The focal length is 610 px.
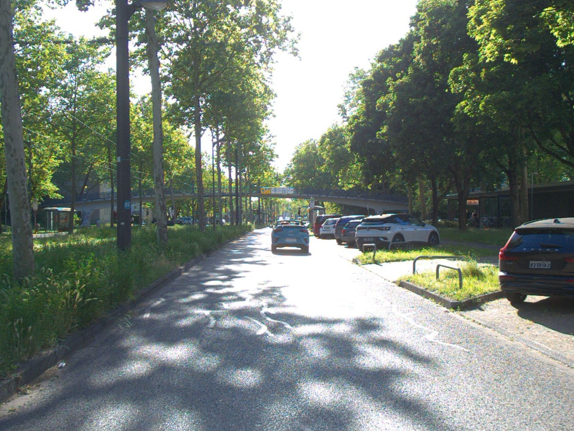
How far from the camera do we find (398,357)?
6.95 metres

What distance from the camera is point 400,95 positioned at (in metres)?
33.8

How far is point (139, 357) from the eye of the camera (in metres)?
6.75

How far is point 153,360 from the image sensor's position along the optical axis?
6.62 metres

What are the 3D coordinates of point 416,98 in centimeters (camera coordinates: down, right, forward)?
(-656, 761, 3620)

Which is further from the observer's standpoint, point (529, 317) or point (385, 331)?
point (529, 317)

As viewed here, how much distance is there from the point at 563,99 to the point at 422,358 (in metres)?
19.5

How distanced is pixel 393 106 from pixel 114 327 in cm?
2757

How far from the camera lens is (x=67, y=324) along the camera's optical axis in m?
7.13

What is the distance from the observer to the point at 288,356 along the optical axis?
6.93 metres

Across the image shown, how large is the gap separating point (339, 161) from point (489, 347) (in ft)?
186

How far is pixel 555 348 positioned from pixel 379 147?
33.9 meters

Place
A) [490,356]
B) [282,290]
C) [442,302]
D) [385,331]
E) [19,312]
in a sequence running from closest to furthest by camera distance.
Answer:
[19,312], [490,356], [385,331], [442,302], [282,290]

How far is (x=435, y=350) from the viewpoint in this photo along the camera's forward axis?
7357 millimetres

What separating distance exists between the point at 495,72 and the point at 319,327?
56.3ft

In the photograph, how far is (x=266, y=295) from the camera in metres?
12.3

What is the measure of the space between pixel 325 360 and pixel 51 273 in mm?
3557

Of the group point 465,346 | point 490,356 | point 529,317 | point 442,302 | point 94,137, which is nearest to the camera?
point 490,356

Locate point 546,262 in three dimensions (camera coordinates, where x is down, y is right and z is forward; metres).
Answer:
(0.69, 3.98, 9.46)

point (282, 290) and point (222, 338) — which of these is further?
point (282, 290)

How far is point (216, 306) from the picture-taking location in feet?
34.6

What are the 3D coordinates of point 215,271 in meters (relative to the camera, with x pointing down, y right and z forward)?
(1.53, -2.05, 17.43)

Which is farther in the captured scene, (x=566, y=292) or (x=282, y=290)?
(x=282, y=290)
